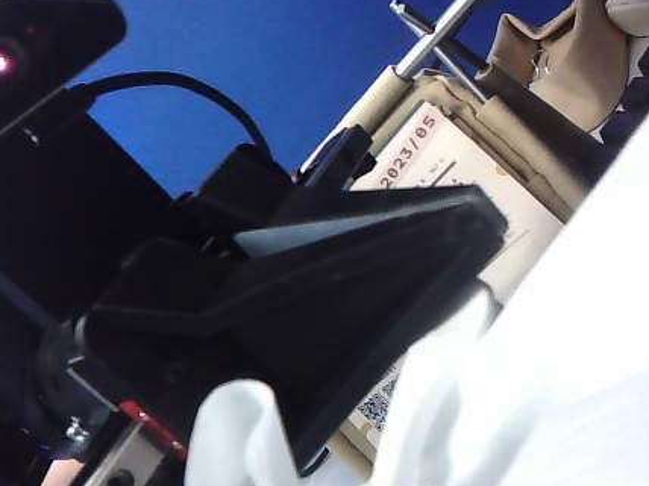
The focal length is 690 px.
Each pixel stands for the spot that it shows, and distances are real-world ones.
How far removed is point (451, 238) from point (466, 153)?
0.192 meters

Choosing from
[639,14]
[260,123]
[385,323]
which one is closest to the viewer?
[385,323]

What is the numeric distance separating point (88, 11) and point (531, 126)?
212 mm

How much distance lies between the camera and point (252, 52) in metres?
0.533

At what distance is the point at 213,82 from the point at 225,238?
39.9 centimetres

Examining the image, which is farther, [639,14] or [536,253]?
[639,14]

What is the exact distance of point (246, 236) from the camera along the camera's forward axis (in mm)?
152

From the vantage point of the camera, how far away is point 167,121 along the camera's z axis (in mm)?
539

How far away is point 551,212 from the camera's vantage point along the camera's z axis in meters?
0.300

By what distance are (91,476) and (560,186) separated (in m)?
0.226

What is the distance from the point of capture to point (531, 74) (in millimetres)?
521

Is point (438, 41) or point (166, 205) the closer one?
point (166, 205)

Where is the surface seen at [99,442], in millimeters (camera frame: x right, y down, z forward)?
(-48, 43, 147)

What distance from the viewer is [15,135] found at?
154 mm

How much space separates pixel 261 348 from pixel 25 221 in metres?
0.061

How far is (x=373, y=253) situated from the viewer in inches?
4.91

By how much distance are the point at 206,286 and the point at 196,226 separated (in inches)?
1.39

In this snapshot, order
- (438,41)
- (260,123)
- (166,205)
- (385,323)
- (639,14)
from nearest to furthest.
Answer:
1. (385,323)
2. (166,205)
3. (438,41)
4. (639,14)
5. (260,123)

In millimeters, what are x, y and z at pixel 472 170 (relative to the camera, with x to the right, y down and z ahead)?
(65, -32, 306)

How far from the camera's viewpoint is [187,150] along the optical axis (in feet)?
1.795

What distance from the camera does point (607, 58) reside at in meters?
0.430

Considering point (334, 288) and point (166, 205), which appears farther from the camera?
point (166, 205)

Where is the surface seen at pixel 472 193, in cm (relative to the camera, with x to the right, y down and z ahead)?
(2.5, -0.9, 11.8)
